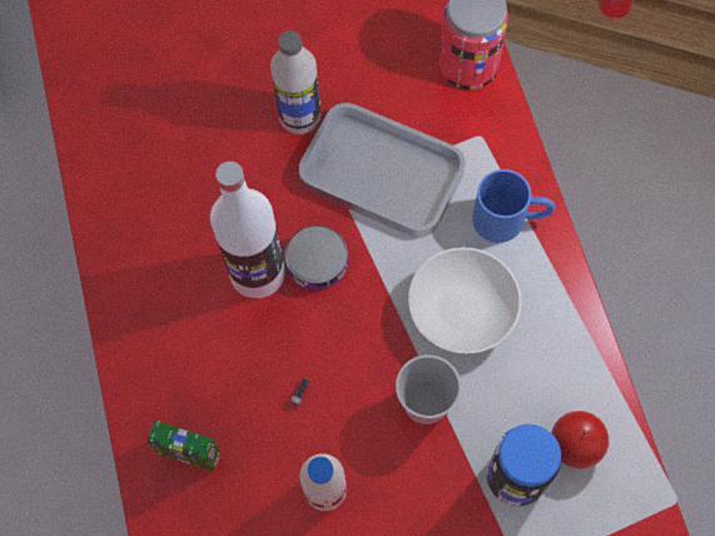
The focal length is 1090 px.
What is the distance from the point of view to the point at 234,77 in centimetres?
161.1

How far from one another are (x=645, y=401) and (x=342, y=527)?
1.175m

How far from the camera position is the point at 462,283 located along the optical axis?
1477 mm

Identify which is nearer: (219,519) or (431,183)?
(219,519)

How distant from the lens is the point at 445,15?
4.895 ft

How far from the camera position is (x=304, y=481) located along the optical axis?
1284 millimetres

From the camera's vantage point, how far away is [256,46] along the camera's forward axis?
1630mm

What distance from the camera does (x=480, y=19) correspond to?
1467mm

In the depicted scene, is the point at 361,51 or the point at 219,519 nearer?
the point at 219,519

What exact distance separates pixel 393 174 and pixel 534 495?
499 mm

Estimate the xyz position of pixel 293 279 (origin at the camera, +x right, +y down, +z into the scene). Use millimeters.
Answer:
(-87, 16, 1482)

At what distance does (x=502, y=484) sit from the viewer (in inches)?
50.78

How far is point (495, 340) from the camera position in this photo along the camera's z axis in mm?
1420

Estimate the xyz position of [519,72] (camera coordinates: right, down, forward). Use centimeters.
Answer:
(39.5, -47.9, 265.9)

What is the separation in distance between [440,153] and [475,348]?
0.304m

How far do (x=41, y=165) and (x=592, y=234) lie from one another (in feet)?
4.281

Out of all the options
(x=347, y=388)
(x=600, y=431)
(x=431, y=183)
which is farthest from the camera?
(x=431, y=183)
